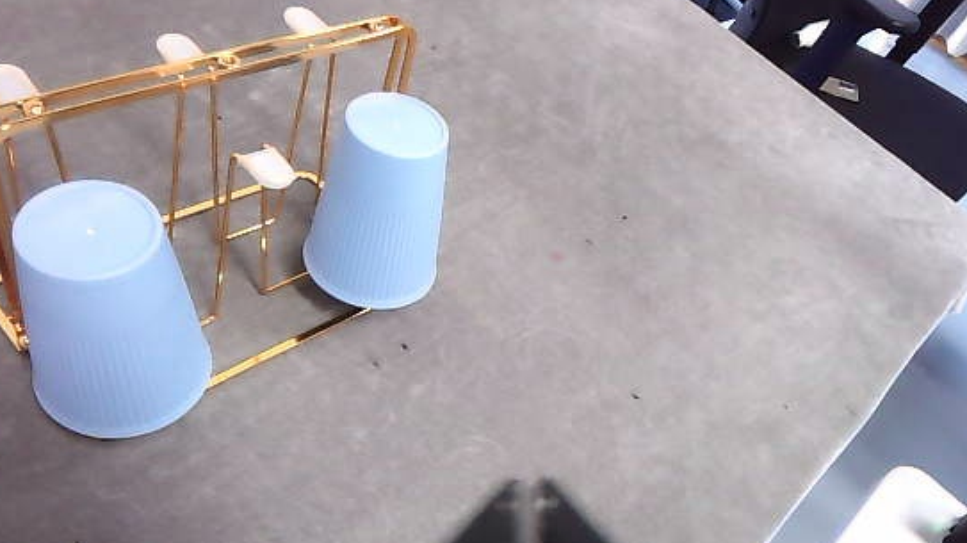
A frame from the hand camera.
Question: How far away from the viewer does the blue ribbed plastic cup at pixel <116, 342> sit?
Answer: The blue ribbed plastic cup at pixel <116, 342> sits about 0.354 meters away.

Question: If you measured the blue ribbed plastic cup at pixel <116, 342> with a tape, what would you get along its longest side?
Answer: around 0.126 meters

